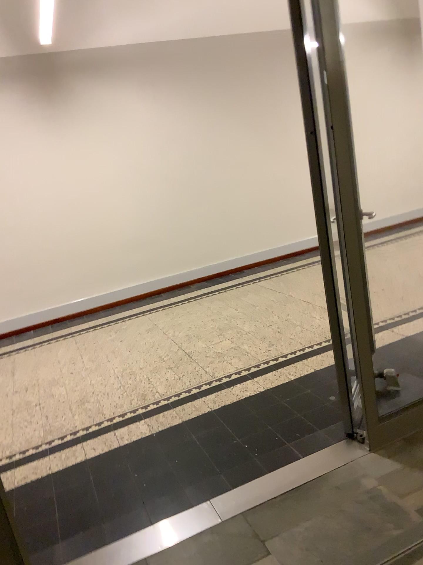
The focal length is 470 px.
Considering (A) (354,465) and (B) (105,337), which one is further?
(B) (105,337)

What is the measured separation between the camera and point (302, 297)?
477cm

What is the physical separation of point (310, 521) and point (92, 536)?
0.97 meters

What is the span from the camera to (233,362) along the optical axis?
3.63 meters

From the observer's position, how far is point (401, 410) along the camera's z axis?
2.53 metres

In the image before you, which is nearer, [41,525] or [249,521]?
[249,521]

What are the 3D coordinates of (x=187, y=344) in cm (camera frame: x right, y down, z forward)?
(-21, 60, 417)

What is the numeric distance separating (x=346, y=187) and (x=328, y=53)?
1.80 feet

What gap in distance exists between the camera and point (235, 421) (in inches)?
110

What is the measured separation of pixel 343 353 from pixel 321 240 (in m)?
0.65

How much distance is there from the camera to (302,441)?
2477mm

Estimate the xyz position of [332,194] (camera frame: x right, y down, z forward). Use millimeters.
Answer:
(538, -361, 2061)

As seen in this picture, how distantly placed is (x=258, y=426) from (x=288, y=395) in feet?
1.23

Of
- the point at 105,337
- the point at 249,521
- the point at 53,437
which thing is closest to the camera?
the point at 249,521

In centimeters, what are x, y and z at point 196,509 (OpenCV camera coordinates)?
(-7, 107, 215)

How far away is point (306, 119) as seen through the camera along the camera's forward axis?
6.86 ft

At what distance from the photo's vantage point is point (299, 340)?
3.80 m

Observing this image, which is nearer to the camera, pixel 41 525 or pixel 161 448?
pixel 41 525

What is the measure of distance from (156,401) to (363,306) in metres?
1.65

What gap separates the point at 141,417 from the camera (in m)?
3.08

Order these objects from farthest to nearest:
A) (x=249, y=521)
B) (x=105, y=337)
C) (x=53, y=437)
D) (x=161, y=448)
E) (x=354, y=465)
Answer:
(x=105, y=337) → (x=53, y=437) → (x=161, y=448) → (x=354, y=465) → (x=249, y=521)

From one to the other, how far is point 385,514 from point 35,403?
2.68 m

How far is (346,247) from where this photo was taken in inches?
82.4
